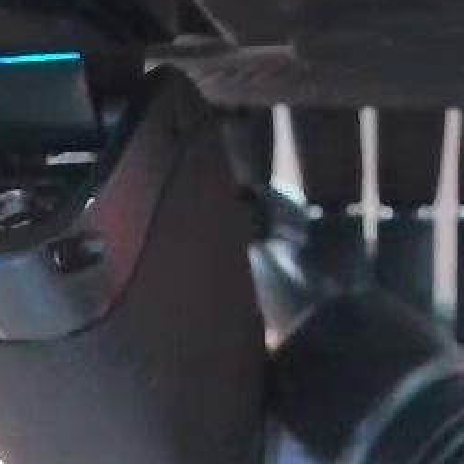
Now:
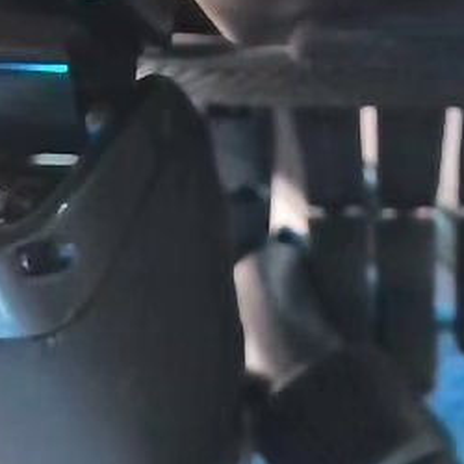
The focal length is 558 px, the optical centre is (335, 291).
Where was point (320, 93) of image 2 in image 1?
on the gripper
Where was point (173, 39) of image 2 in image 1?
on the gripper
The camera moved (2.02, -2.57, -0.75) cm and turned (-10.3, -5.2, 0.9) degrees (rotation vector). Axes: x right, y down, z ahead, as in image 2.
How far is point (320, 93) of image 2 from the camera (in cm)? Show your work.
Match in image 1: it moves with the camera, so can't triangulate
Depth by eye ≈ 8.0 cm
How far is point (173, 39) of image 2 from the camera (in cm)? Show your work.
Match in image 1: it moves with the camera, so can't triangulate
Depth by eye ≈ 6.6 cm
